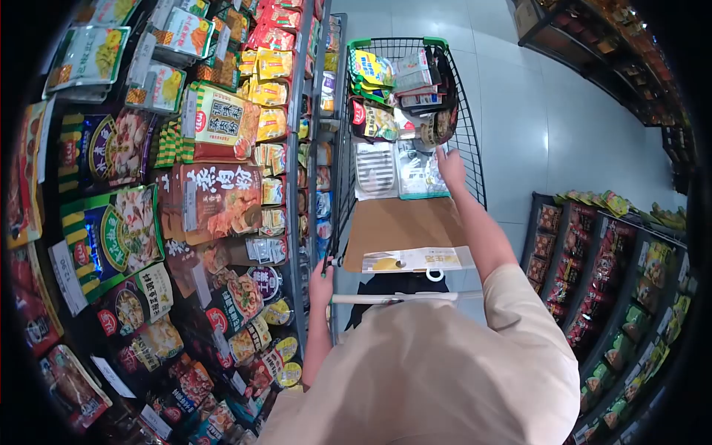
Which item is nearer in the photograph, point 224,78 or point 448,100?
point 224,78

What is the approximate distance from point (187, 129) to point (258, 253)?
24.65 inches

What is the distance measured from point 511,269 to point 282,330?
0.960 metres

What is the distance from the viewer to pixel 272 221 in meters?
0.838

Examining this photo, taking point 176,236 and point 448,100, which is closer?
point 176,236

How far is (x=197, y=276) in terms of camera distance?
15.36 inches

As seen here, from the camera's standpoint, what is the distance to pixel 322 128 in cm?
120.0

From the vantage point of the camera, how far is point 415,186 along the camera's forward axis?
87.7 centimetres

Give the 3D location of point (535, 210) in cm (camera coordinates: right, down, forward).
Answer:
(122.2, -8.2, 121.9)

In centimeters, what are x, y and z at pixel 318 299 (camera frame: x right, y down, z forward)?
(-10.2, 20.3, 56.8)

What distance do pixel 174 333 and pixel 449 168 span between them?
903 mm

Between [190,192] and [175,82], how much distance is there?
268 mm

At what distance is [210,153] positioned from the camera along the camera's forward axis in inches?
17.39

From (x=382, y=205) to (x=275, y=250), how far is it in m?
0.461

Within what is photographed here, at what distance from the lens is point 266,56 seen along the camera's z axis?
59.5cm

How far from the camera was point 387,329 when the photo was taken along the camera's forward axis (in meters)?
0.390

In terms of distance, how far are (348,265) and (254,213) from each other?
0.991ft

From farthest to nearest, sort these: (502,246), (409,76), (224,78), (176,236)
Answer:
(409,76) → (224,78) → (176,236) → (502,246)

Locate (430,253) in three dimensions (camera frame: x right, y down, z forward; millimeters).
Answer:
(192, 83, 577)

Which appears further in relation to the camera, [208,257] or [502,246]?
[208,257]

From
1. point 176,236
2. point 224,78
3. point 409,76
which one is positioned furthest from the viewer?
point 409,76

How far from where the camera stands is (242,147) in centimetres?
53.6

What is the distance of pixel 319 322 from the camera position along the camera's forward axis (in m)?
0.529
